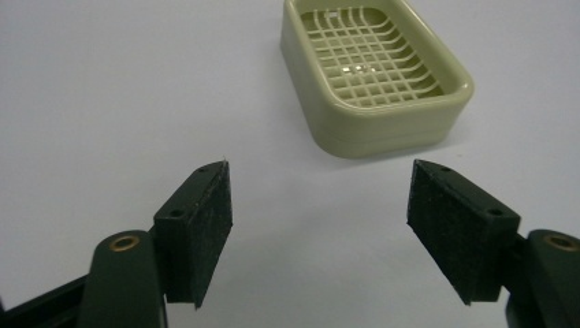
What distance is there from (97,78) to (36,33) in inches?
2.96

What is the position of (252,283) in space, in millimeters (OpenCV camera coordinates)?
(-16, 50, 125)

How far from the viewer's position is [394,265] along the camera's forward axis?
132 mm

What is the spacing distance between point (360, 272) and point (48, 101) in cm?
20.2

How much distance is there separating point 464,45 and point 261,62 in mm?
159

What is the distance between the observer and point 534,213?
0.150 metres

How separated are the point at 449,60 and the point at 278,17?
13.8 cm

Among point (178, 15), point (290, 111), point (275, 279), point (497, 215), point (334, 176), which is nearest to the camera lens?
point (497, 215)

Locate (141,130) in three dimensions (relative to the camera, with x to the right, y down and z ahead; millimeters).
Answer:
(-85, -19, 169)

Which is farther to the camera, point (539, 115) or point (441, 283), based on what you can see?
point (539, 115)

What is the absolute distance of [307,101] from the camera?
17.2cm

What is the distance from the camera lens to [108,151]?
16.0cm

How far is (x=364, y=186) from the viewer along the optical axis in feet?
0.507

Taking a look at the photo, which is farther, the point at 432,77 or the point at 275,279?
the point at 432,77

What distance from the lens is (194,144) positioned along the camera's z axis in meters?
0.165

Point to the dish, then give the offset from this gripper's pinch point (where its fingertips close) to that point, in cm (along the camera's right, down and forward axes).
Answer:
(375, 75), offset (4.3, -6.2, 6.8)

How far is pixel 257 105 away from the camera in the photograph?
0.603ft

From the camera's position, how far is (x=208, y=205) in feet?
0.260
